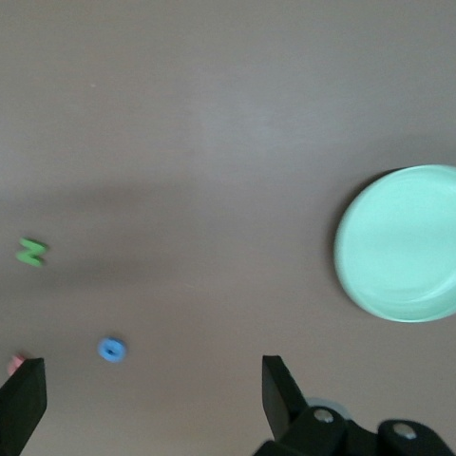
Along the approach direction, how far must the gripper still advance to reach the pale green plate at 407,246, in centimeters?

~30.1 centimeters.

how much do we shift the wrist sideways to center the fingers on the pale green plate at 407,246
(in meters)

0.306 meters to the right.

